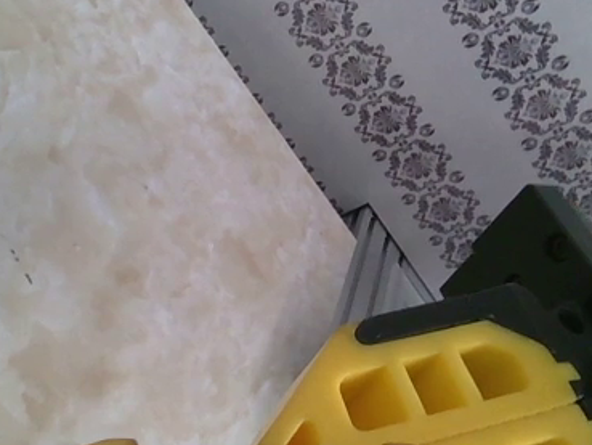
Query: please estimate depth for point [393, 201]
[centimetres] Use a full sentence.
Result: Along the camera's viewing axis, point [393, 201] is 69.0 cm out.
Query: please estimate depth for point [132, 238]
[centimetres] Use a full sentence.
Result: Along the camera's viewing axis, point [132, 238] is 39.2 cm out.
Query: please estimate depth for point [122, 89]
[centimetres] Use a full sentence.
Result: Along the camera's viewing axis, point [122, 89] is 44.2 cm out.
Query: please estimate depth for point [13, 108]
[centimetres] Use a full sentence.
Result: Along the camera's viewing axis, point [13, 108] is 35.6 cm out.
